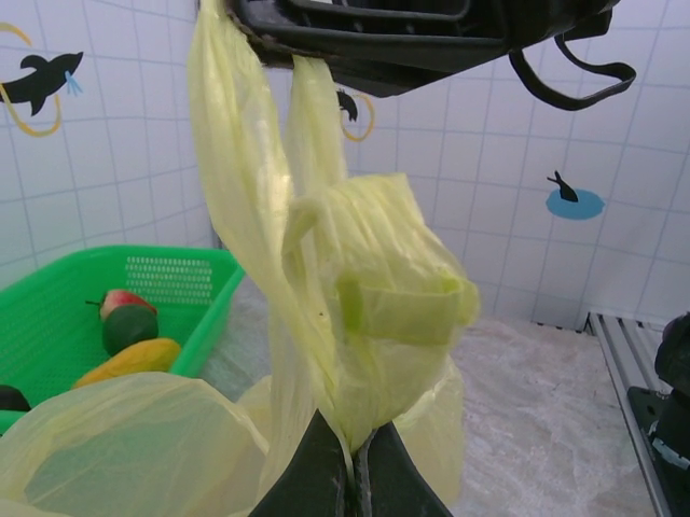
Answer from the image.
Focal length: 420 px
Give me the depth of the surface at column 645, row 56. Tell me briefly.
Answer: Somewhere near 585 millimetres.
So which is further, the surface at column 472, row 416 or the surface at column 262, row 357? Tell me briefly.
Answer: The surface at column 262, row 357 is more distant.
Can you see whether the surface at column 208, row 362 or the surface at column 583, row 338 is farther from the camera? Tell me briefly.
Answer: The surface at column 583, row 338.
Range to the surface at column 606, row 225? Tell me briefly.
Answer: The depth is 668 millimetres.
